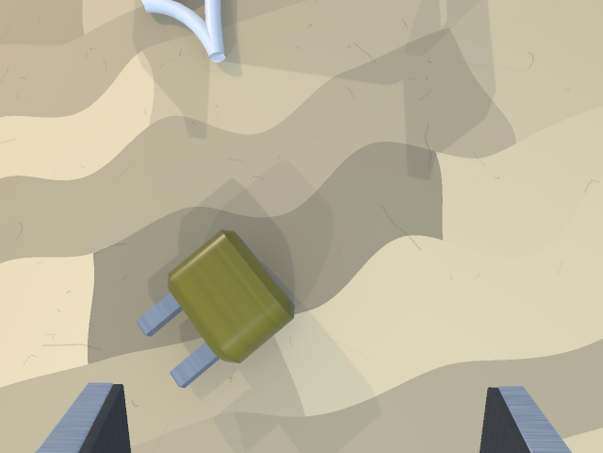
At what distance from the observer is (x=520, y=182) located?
209 mm

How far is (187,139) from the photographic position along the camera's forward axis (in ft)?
0.796

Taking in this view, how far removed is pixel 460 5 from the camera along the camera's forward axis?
9.33 inches

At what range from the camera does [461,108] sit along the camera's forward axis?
0.222 meters

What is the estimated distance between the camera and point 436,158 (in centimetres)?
21.8

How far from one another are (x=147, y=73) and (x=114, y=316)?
10.4 centimetres

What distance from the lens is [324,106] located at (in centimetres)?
23.5

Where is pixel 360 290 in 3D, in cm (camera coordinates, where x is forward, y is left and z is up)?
(20.8, -2.0, -2.2)

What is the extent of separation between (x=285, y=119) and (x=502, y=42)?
3.40 inches

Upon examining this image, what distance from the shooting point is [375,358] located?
0.199 m

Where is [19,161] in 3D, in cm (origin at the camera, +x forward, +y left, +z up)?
(25.6, 11.9, 2.7)

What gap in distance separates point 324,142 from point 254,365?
0.086m

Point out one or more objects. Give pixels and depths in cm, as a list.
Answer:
- charger (221, 304): 19.4 cm

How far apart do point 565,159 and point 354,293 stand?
0.086m

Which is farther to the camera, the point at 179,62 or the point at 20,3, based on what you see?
the point at 20,3

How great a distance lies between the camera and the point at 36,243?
0.241m

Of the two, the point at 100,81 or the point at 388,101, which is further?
the point at 100,81

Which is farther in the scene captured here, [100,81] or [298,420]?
[100,81]
